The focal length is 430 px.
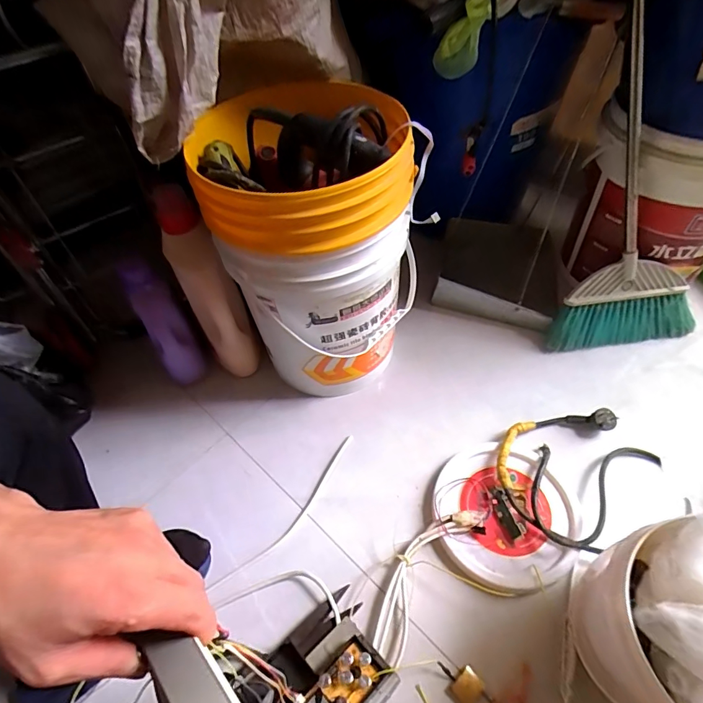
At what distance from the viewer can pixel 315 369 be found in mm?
772

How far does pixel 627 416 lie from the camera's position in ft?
2.646

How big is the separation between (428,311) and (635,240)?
0.399 meters

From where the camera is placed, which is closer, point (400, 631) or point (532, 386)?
point (400, 631)

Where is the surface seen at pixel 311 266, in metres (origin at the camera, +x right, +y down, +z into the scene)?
(-0.051, -0.109, 0.556)

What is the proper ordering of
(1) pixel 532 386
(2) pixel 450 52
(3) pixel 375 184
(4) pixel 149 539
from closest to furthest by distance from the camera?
(4) pixel 149 539 < (3) pixel 375 184 < (2) pixel 450 52 < (1) pixel 532 386

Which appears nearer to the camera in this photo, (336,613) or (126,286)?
(336,613)

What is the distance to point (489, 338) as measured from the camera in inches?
36.15

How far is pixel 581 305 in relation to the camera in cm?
83.4

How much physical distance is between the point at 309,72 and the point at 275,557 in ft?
2.329

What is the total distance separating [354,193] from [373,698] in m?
0.621

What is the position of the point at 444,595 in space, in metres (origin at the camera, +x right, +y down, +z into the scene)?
(0.136, 0.356, 0.633)

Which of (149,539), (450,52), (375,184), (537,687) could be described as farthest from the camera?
(450,52)

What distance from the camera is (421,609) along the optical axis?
62.8 centimetres

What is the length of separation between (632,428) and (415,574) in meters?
0.485

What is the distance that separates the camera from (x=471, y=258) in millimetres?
1095

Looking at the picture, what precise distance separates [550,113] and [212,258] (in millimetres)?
719

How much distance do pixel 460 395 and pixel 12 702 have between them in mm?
814

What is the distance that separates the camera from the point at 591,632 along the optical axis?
0.512 metres

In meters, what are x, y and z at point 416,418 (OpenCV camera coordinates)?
(0.121, 0.125, 0.812)

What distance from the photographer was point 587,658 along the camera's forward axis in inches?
20.31

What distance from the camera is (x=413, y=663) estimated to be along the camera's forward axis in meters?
0.590
